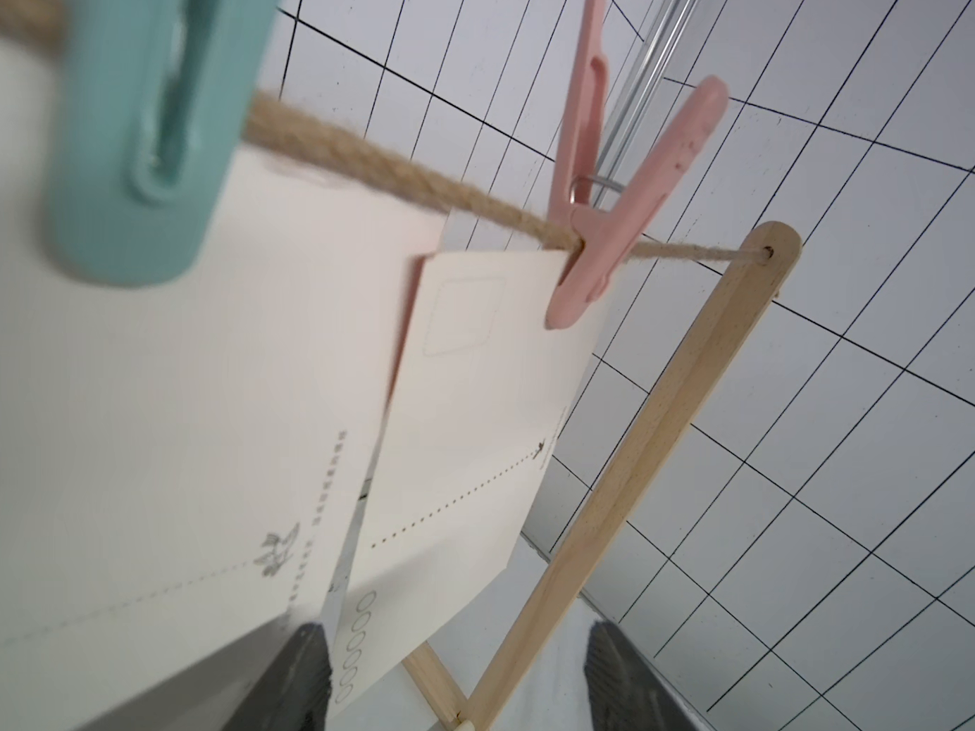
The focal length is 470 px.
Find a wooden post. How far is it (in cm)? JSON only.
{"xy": [750, 282], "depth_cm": 25.4}
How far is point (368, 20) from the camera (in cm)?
34.8
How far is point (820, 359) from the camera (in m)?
0.500
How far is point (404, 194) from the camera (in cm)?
6.7
